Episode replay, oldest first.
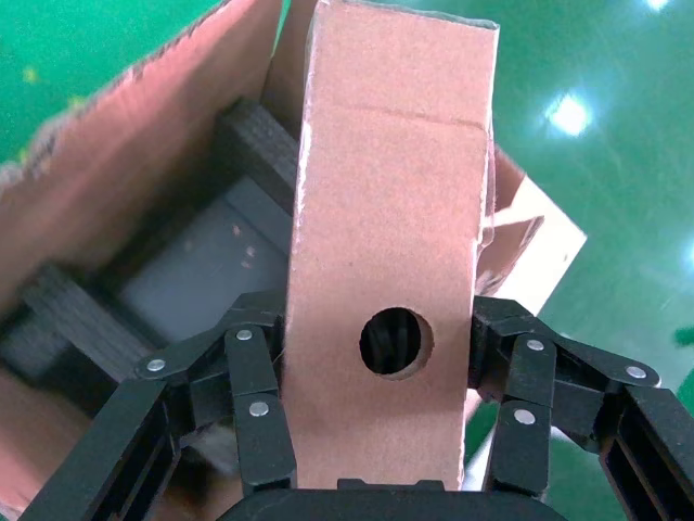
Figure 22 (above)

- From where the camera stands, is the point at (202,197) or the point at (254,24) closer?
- The point at (254,24)
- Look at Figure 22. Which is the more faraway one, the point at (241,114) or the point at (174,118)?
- The point at (241,114)
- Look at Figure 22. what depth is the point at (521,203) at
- 44.6 cm
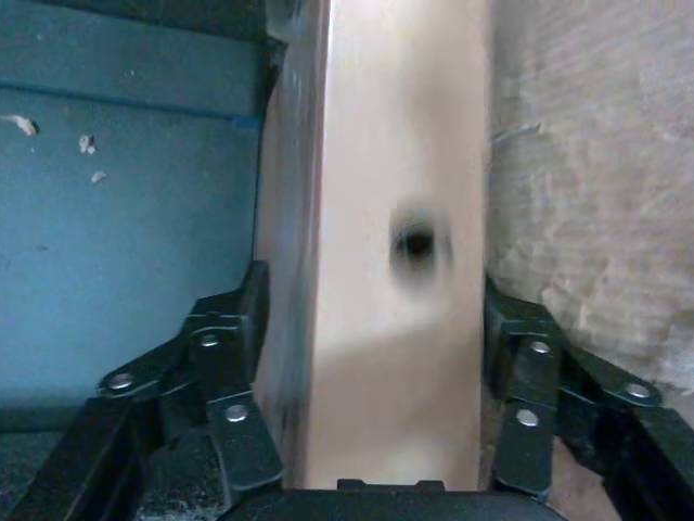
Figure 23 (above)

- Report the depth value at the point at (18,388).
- 25.3 cm
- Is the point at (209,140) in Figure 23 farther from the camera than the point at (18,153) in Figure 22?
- No
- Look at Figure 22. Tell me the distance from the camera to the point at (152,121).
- 38.6 cm
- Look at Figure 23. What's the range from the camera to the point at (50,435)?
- 25.9 cm
